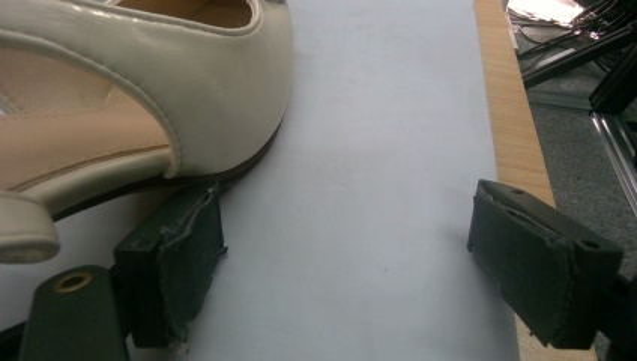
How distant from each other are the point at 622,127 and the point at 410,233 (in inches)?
52.28

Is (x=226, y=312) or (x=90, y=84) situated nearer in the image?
(x=226, y=312)

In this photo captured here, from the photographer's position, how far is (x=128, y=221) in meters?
0.104

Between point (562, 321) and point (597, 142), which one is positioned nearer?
point (562, 321)

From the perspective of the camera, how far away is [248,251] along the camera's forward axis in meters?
0.104

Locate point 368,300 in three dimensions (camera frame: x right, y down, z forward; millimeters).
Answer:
(15, 35, 96)

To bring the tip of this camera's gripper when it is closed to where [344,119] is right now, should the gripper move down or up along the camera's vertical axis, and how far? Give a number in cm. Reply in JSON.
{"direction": "up", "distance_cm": 3.3}

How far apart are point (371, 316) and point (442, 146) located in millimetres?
74

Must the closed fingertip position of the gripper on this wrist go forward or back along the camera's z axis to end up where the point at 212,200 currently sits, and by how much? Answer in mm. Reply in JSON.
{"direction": "back", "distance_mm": 32}

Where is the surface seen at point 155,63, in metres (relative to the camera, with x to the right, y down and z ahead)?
(-0.034, -0.024, 0.068)

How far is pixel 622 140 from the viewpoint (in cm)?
99.6

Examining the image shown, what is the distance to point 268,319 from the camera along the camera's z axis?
0.092 meters

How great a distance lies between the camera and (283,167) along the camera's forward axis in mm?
124

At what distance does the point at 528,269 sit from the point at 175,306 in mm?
73

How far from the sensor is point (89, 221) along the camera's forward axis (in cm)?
11.0

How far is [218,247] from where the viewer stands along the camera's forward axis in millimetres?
96

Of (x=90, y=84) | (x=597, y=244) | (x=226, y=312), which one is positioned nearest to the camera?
(x=597, y=244)

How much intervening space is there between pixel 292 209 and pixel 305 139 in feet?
0.110

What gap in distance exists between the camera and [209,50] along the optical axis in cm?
8.0

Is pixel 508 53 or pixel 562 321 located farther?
pixel 508 53

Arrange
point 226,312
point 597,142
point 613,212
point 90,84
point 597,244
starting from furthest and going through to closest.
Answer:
1. point 597,142
2. point 613,212
3. point 90,84
4. point 226,312
5. point 597,244

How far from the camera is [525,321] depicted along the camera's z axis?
7.3 centimetres

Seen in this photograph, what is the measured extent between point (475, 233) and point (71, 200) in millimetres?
98

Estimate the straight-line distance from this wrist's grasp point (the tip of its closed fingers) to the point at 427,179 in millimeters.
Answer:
34

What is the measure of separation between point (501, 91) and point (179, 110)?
6.94 inches

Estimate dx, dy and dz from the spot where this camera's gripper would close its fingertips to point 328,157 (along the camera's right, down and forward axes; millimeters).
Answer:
(-5, -16, 15)

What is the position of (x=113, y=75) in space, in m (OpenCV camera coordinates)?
(-0.039, -0.020, 0.062)
